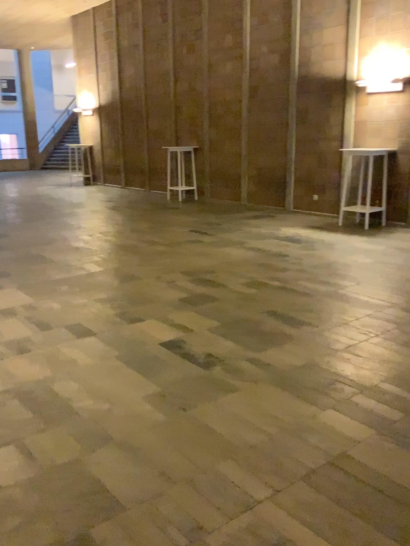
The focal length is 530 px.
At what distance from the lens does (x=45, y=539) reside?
198cm

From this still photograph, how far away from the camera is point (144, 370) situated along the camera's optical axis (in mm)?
3371

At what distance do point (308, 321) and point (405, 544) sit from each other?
91.0 inches

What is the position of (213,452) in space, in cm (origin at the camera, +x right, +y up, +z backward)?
(4, -86, -253)

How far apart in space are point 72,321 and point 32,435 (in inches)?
63.7

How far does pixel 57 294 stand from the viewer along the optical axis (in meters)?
4.81

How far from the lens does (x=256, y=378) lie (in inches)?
129

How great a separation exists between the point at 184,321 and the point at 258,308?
0.68 m

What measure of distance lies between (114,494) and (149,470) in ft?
0.71

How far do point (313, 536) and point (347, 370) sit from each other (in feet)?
4.93

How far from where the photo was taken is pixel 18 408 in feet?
9.56

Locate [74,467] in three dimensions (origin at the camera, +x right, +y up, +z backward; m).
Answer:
(-0.59, -0.89, -2.40)

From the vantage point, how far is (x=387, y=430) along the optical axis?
2718 millimetres

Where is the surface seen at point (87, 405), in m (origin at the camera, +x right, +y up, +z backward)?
(-0.66, -0.74, -2.94)

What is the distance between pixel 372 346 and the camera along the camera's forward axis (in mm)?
3749

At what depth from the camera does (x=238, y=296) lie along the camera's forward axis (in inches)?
188

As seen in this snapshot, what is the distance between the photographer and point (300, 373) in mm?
3342

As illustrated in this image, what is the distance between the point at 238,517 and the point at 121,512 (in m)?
0.47
